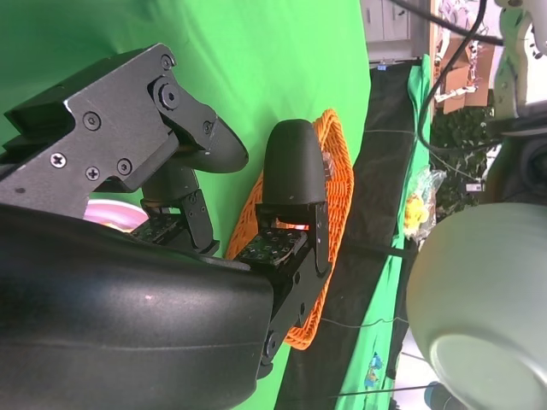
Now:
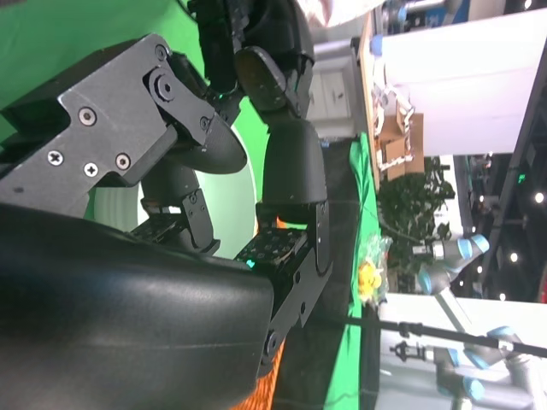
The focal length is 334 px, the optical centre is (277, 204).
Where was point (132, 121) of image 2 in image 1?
moved
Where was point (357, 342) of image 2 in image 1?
[397, 272]
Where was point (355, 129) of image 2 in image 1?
[414, 53]
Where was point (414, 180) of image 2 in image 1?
[471, 117]
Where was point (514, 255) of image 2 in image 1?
out of view
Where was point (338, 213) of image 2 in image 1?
[389, 144]
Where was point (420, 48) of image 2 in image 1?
out of view
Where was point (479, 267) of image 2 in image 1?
hidden
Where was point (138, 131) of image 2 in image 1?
moved
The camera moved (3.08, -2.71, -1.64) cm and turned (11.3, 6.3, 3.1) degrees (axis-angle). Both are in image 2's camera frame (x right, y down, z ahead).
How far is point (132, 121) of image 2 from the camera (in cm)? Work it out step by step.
Same point in image 1: it moved, so can't triangulate
Depth by eye ≈ 10.5 cm
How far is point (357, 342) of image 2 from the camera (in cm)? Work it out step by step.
Same point in image 1: (397, 272)
Lens distortion: small
Without the rotation = (397, 272) rotated by (-11.3, -6.3, -3.1) degrees = (368, 335)
Shift in x = 368 − 357 = 11 px
Pixels from centre = 368 − 277 = 91 px
Depth = (focal length × move right − pixels from centre × move ahead) / shift = (334 × 3.08 − 91 × (-1.64)) / 11 = (1028.72 − (-149.24)) / 11 = 1177.96 / 11 = 107.1 cm
